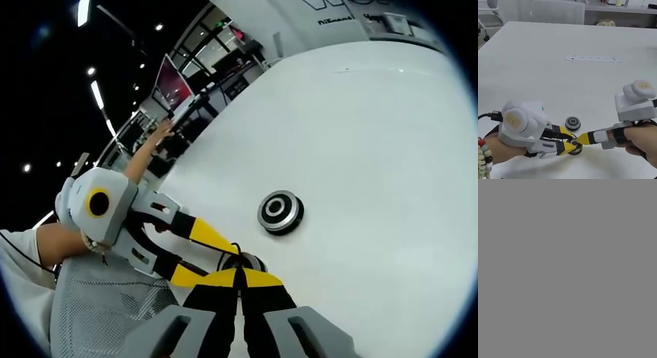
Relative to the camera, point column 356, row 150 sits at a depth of 14.3 cm.
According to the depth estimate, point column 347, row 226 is 10.7 cm from the camera.
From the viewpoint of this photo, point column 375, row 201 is 10.0 cm away.
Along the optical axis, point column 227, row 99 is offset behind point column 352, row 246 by 183.9 cm.
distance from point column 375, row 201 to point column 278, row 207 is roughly 9.2 cm
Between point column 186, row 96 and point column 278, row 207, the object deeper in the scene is point column 186, row 96.
